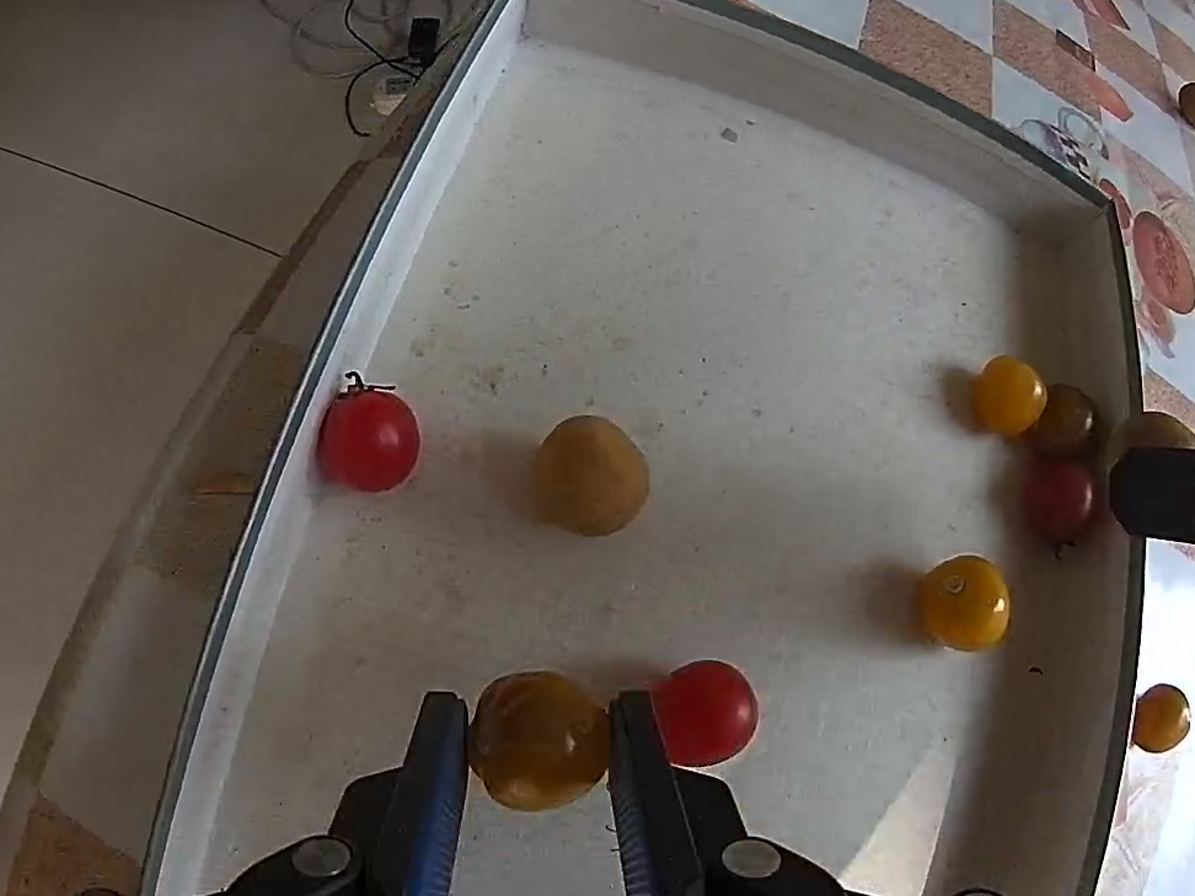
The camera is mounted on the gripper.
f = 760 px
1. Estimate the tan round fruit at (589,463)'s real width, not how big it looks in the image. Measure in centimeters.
2.4 cm
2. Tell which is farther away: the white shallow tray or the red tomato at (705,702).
the white shallow tray
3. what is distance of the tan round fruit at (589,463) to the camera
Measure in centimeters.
15.4 cm
